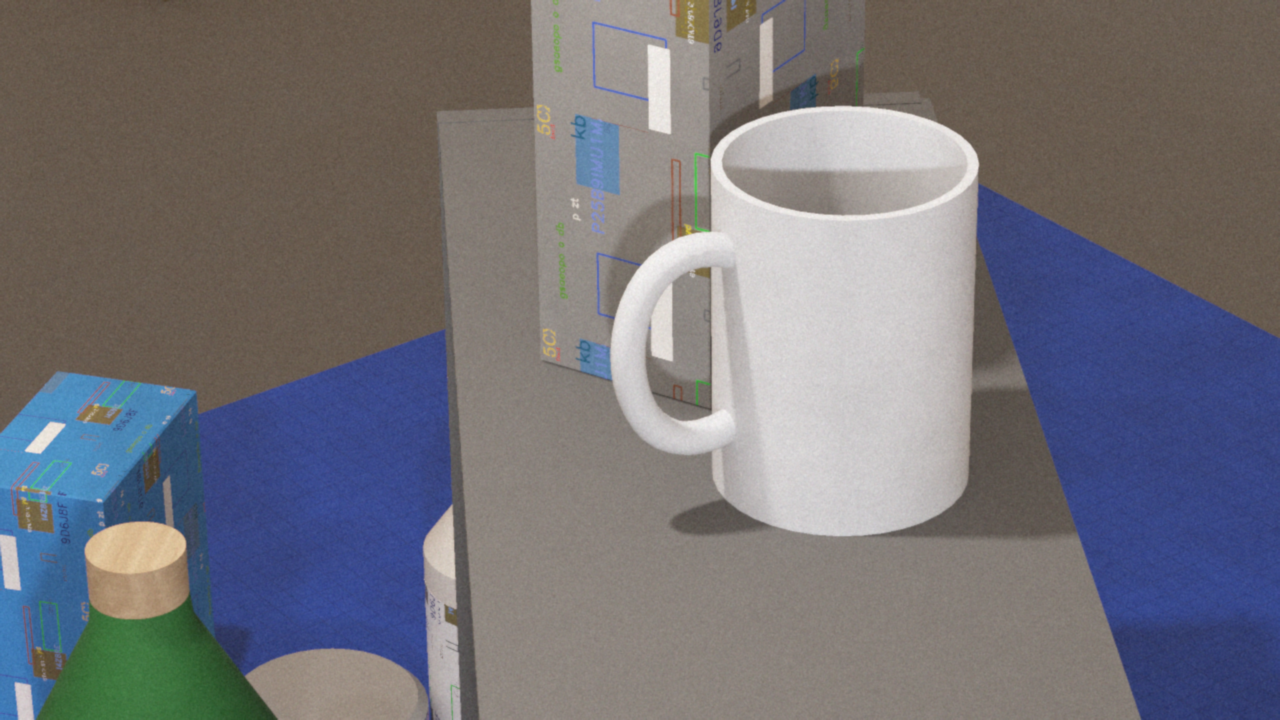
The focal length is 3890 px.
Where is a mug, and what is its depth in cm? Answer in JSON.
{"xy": [826, 321], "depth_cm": 110.3}
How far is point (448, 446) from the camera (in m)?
1.849
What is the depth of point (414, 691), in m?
1.597
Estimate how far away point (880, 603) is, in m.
1.102
